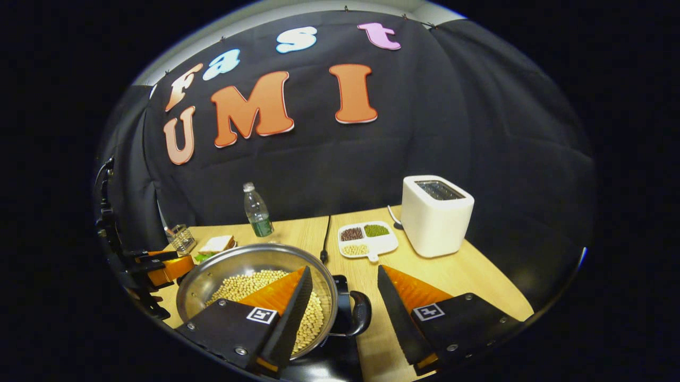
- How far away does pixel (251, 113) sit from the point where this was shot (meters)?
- Seen from the camera, pixel (251, 113) lies at a depth of 0.531 meters.
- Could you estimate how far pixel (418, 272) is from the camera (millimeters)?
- The camera is separated from pixel (418, 272) by 295 millimeters.
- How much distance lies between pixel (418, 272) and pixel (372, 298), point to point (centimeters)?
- A string stretched from pixel (418, 272) to pixel (372, 298) would measure 11.6 centimeters.
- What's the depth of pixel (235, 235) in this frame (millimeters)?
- Pixel (235, 235) is at a depth of 564 millimeters.
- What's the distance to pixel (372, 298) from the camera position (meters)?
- Measured from the camera, pixel (372, 298) is 0.257 meters away.
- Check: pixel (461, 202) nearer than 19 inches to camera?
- Yes
